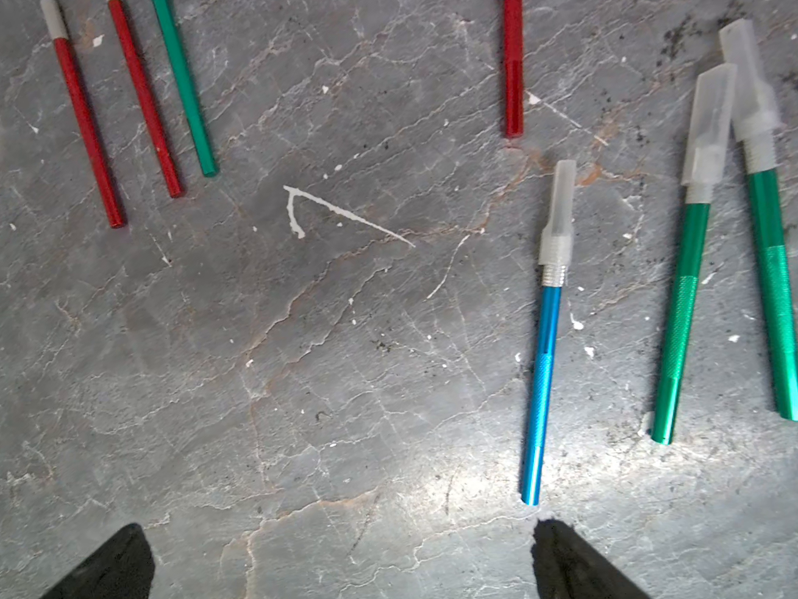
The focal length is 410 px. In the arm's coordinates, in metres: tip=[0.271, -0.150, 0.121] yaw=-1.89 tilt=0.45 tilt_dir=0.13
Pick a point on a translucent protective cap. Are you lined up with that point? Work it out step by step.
Translucent protective cap: pixel (557, 232)
Spot straight below the gripper: (388, 415)
Error right in the image ~ 0.072 m
Error up in the image ~ 0.080 m
Image right, in the arm's axes = (cos(yaw), sin(yaw)) = (cos(-1.89), sin(-1.89)) = (-0.314, -0.949)
Image up, in the arm's axes = (-sin(yaw), cos(yaw)) = (0.949, -0.314)
Move = error right * image right + error up * image up = 0.072 * (-0.314, -0.949) + 0.080 * (0.949, -0.314) = (0.053, -0.093) m
Goal = tip + move = (0.271, -0.150) + (0.053, -0.093) = (0.324, -0.243) m
Distance to move = sqrt(0.053**2 + (-0.093)**2) = 0.107 m
Lined up (within 0.02 m)? 0.107 >= 0.02, so no
